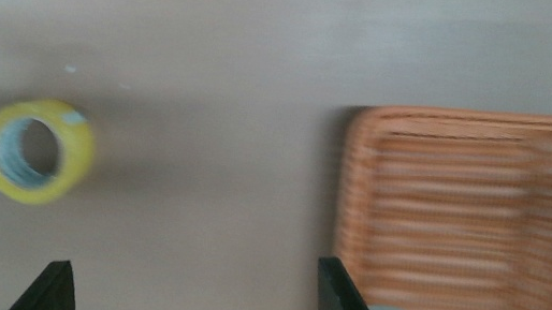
After a horizontal flip (left swapped with right), which half of the image would the tape be in, left or right? right
To bring the tape within the gripper's grasp, should the gripper travel toward the camera image's left side? yes
